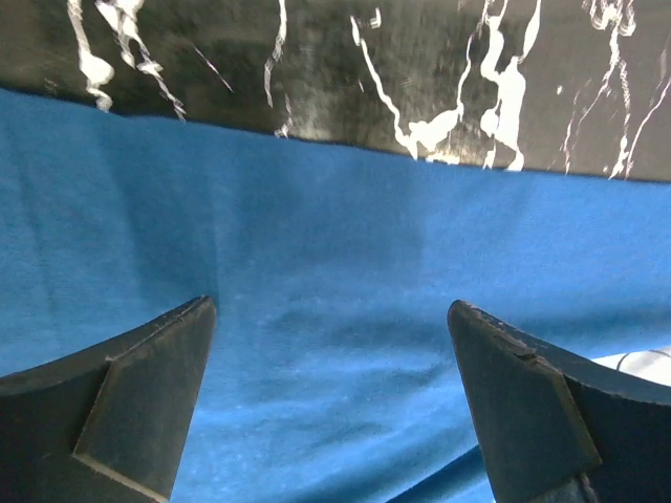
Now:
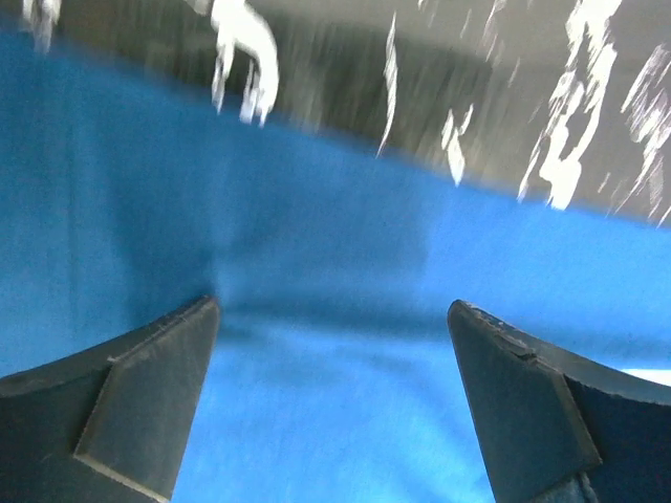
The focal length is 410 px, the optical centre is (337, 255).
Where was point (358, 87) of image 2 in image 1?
out of view
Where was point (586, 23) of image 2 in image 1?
out of view
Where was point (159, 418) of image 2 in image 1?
on the gripper
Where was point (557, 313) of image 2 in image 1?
[513, 248]
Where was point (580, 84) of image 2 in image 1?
out of view
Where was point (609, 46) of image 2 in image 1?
out of view
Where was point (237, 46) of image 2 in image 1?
out of view
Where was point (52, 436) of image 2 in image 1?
on the gripper
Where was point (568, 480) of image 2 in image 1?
on the gripper
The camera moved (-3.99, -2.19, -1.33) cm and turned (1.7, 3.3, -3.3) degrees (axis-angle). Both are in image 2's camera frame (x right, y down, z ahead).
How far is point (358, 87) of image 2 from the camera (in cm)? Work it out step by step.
Match in image 1: out of view, so can't triangulate
Depth ≈ 13.2 cm
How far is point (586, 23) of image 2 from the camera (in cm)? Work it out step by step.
Match in image 1: out of view, so can't triangulate
Depth ≈ 14.4 cm
